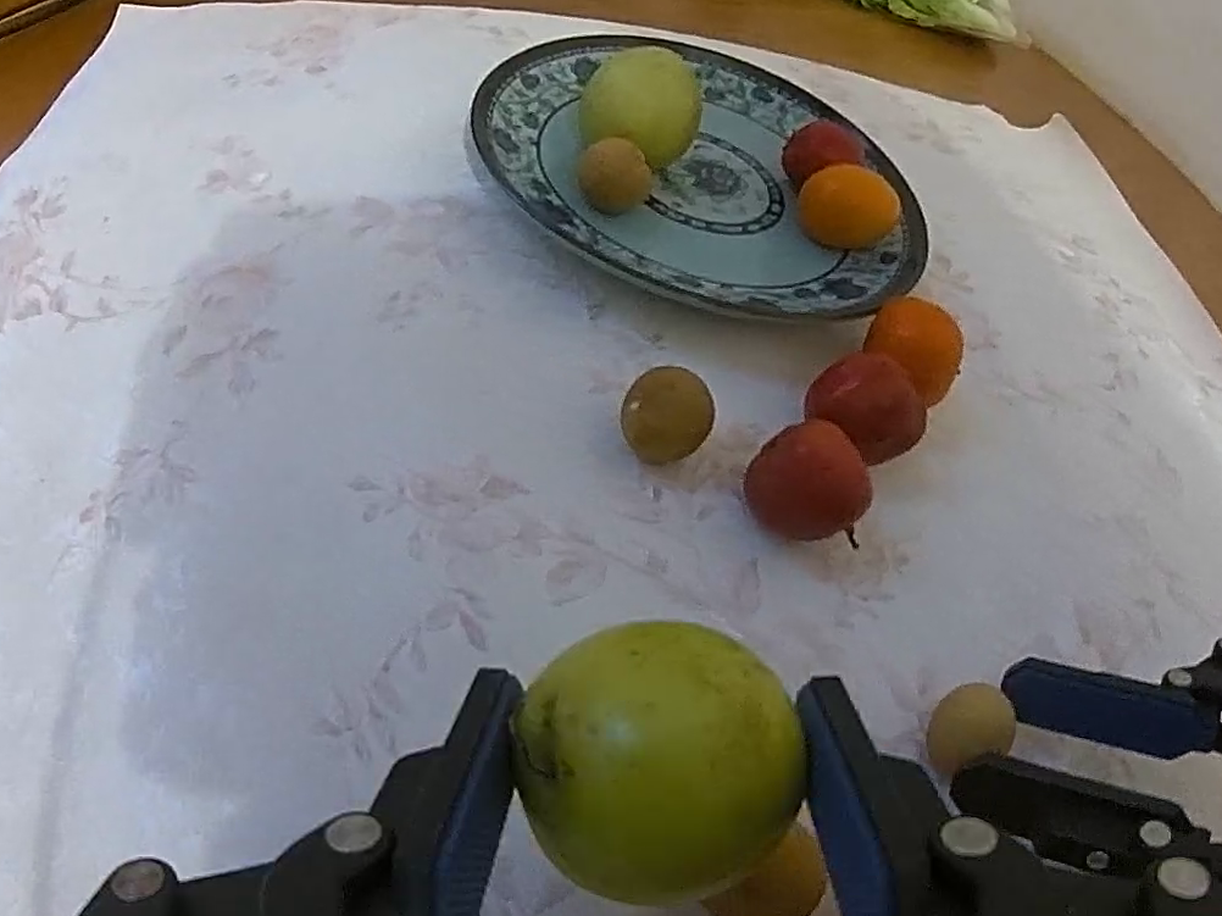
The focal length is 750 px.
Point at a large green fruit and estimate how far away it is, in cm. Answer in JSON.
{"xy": [660, 753], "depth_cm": 9.3}
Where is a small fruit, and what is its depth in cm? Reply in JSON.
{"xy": [864, 389], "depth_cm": 19.3}
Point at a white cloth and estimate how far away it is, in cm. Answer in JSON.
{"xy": [246, 444], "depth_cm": 16.5}
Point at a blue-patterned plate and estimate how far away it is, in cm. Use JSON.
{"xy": [715, 240], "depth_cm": 24.4}
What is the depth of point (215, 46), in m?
0.251
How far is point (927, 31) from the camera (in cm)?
49.9
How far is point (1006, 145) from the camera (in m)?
0.385
